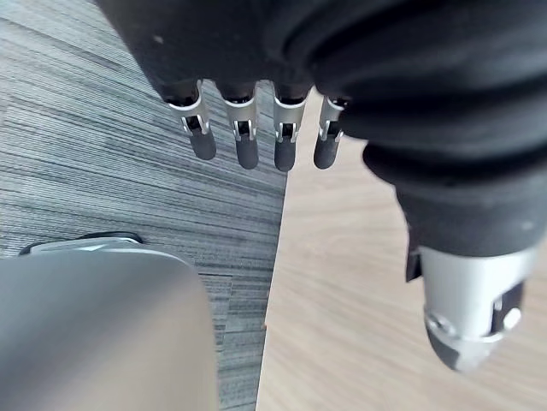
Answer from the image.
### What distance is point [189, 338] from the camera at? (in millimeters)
165 mm.

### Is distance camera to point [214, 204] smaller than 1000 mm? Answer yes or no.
yes

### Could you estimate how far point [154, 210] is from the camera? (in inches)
Roughly 22.7 in.

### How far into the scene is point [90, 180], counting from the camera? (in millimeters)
Roughly 517 mm.

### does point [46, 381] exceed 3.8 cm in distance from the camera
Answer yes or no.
yes

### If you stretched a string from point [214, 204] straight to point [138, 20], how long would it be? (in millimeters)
Around 620 mm.

